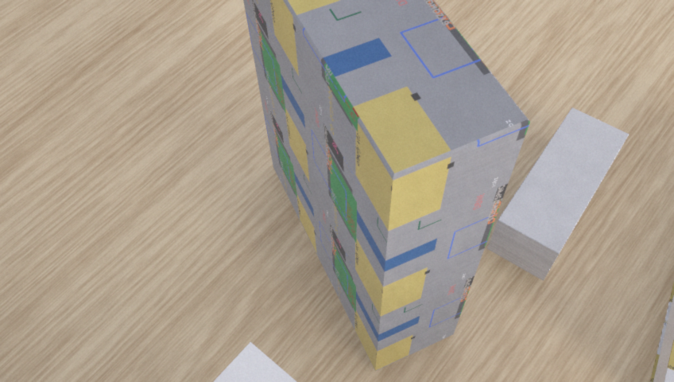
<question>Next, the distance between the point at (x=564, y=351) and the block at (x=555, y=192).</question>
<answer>3.7 inches</answer>
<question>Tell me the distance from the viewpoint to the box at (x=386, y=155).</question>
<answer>8.7 inches</answer>
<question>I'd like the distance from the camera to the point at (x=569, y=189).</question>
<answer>16.2 inches</answer>
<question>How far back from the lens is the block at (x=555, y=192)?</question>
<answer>16.1 inches</answer>
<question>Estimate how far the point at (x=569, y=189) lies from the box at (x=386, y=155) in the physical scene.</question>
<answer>9.0 inches</answer>
